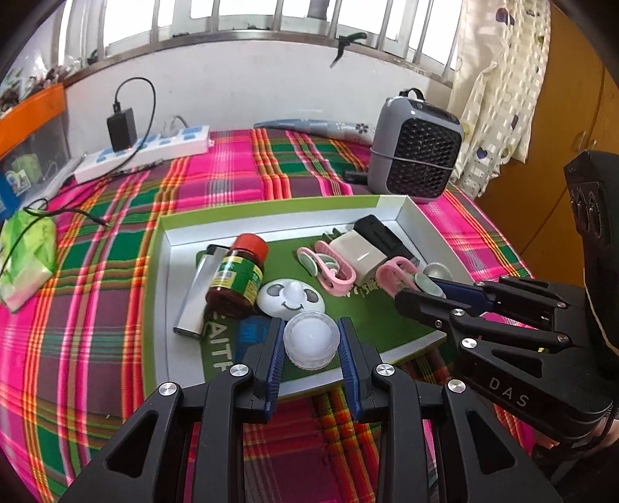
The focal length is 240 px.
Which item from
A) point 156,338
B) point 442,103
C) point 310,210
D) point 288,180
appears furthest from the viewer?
point 442,103

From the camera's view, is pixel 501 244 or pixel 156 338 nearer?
pixel 156 338

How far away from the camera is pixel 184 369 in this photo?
0.125 metres

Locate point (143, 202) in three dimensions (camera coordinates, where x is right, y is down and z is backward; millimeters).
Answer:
(-190, -69, -221)

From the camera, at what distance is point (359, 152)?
0.385 meters

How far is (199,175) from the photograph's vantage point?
27.0cm

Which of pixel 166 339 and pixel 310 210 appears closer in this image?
pixel 166 339

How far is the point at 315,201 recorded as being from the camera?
0.666 feet

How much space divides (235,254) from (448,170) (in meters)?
0.267

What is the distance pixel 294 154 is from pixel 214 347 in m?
0.297

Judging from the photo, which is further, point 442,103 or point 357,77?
point 442,103

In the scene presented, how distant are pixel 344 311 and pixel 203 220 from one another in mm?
133

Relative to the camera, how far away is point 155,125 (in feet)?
1.316

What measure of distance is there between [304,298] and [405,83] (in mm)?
707

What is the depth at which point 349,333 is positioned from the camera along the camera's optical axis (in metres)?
0.103

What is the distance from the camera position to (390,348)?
156 mm

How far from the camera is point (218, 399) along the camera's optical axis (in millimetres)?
61

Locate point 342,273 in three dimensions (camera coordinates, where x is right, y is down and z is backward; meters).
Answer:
(0.025, 0.008, -0.180)

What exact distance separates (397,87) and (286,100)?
1.075 feet

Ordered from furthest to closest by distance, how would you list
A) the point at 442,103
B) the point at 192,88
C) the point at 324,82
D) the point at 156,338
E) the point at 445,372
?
the point at 442,103
the point at 324,82
the point at 192,88
the point at 445,372
the point at 156,338

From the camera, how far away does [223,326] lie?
150 mm

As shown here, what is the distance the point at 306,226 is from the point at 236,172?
0.461 ft

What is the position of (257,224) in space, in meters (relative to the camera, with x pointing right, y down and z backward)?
(-0.044, -0.034, -0.201)
